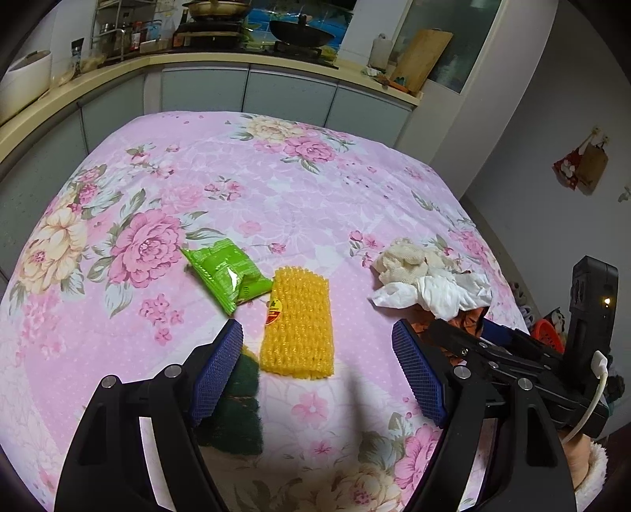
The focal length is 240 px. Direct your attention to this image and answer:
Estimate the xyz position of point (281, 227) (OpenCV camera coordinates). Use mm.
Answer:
(-32, -33, 232)

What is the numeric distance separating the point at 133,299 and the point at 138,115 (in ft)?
3.274

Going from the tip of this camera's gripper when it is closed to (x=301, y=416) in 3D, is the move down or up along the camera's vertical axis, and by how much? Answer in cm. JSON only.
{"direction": "down", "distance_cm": 6.5}

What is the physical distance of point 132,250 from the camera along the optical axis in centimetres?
16.5

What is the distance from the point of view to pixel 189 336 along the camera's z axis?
145 millimetres

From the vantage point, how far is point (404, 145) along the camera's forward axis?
1020mm

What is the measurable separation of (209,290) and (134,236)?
9.3 centimetres

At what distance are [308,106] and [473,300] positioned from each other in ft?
3.265

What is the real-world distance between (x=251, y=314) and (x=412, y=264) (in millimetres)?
139

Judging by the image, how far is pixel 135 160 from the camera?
22.9 centimetres

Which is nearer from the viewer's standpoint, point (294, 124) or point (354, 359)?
point (354, 359)

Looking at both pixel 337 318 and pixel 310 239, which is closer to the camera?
pixel 337 318

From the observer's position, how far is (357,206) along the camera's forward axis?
0.940 ft

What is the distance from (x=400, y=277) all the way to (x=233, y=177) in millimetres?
209

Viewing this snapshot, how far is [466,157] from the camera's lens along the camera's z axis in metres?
0.845

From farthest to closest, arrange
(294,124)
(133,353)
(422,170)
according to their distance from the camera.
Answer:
1. (422,170)
2. (294,124)
3. (133,353)

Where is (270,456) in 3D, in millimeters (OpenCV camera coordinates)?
(-27, 118, 111)

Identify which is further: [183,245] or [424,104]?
[424,104]

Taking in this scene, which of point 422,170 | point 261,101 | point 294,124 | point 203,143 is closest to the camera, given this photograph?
point 203,143

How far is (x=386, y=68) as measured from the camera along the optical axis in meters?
1.050

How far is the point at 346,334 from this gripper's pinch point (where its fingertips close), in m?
0.060

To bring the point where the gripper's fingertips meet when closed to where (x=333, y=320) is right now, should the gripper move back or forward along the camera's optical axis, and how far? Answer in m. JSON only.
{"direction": "forward", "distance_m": 0.055}

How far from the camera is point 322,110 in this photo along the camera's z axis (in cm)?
89.0

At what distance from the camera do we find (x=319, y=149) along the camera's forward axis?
0.356 metres

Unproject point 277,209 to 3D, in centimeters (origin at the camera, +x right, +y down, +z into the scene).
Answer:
(-3.9, -5.5, 24.6)

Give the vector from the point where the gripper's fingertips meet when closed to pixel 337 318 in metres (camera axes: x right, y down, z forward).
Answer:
(0.018, 0.010, 0.058)

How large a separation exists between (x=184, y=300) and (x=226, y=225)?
84mm
